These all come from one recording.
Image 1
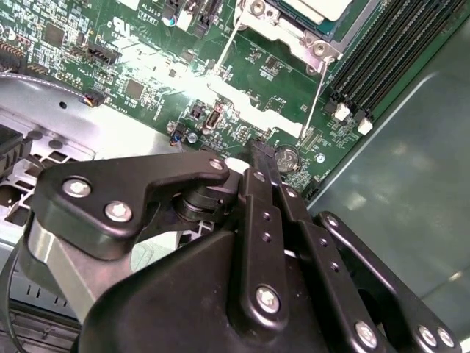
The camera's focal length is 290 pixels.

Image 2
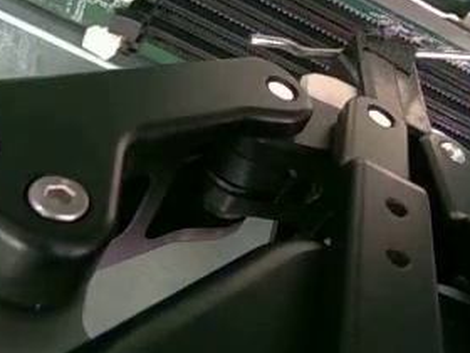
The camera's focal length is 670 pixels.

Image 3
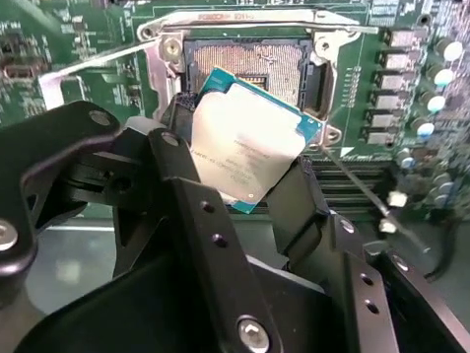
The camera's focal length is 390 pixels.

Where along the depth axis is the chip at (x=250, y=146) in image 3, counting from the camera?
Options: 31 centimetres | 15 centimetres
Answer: 15 centimetres
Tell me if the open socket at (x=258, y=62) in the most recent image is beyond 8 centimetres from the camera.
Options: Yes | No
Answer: Yes
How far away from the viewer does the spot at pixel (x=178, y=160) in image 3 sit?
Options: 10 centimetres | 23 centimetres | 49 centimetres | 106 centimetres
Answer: 10 centimetres
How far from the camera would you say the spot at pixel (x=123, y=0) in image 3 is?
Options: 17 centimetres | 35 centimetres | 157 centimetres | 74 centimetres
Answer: 17 centimetres
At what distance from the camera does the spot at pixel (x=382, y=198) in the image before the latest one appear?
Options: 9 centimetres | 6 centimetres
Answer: 9 centimetres
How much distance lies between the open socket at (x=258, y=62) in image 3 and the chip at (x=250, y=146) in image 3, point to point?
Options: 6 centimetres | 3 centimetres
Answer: 6 centimetres
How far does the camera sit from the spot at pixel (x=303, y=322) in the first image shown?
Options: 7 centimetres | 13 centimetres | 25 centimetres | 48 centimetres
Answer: 7 centimetres
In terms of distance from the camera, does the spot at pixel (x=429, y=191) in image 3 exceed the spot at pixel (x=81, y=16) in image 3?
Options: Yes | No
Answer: Yes
